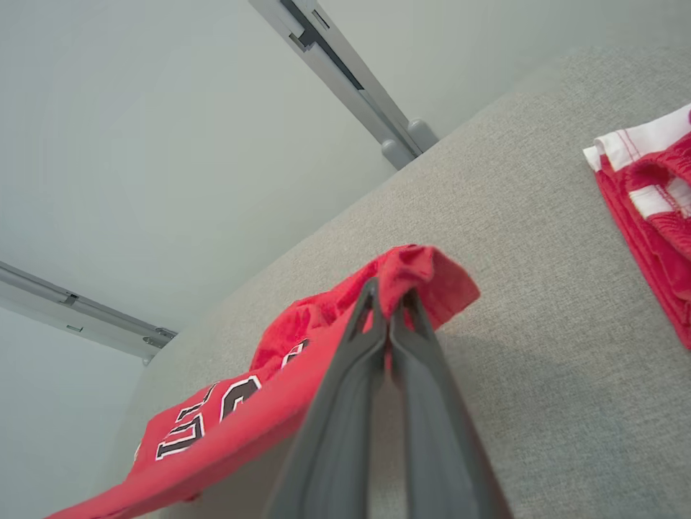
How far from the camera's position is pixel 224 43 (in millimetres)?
632

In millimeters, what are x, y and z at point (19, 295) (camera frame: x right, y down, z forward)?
(-868, 95, 984)

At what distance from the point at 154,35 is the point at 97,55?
0.376ft

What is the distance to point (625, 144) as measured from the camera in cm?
19.6

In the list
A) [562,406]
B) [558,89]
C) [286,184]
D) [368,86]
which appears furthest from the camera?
[286,184]

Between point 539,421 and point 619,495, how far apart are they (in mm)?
44

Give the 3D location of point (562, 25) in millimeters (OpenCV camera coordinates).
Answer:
(377, -408, 574)

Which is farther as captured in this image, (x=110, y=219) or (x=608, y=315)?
(x=110, y=219)

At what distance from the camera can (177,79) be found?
675 millimetres

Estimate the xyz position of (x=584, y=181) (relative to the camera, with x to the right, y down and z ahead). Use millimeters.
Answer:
(163, -53, 228)

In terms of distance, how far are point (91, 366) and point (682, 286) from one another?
123.0cm

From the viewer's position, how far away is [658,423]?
14.4cm

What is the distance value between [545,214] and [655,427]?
5.54 inches

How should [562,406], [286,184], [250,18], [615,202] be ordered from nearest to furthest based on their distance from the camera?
[562,406]
[615,202]
[250,18]
[286,184]

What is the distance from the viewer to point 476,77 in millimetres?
652

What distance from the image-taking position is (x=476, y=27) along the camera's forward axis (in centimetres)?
58.8

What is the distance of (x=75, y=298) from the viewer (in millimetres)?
1089

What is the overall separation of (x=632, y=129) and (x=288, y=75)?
1.998 ft

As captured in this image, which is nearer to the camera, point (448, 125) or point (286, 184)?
point (448, 125)

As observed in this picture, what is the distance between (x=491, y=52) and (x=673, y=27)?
1.365 feet

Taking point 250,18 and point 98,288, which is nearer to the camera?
point 250,18

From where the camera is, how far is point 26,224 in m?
0.899

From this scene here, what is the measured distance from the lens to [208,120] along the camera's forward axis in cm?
73.0
